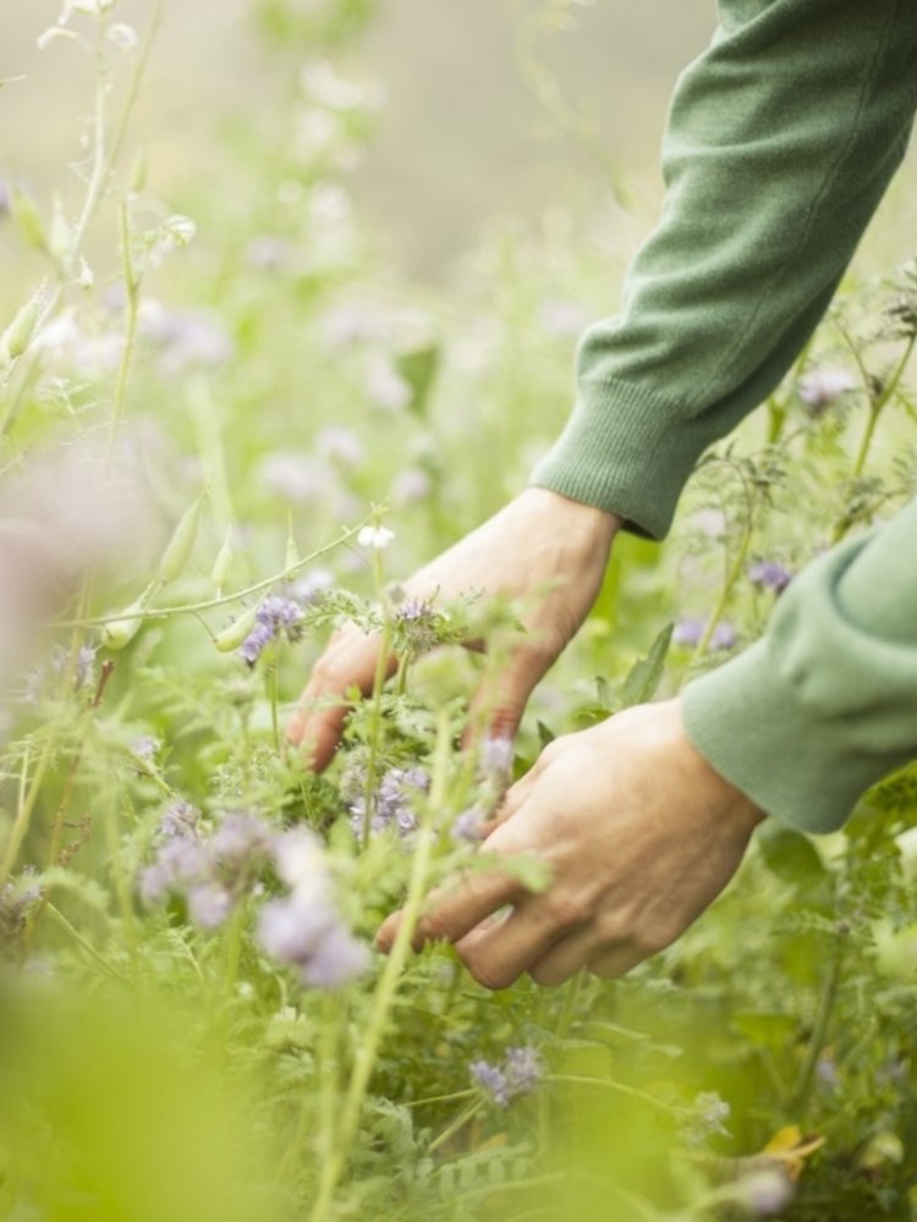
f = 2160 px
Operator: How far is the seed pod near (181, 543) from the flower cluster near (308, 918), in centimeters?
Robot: 20.9 cm
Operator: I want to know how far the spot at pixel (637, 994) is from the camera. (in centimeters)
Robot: 119.1 cm
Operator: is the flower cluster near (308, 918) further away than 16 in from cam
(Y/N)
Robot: Y
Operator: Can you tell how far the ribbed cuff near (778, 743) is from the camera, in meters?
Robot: 0.916 m
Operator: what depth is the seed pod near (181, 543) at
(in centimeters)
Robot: 88.2 cm
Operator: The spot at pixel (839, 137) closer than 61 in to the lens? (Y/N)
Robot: Y
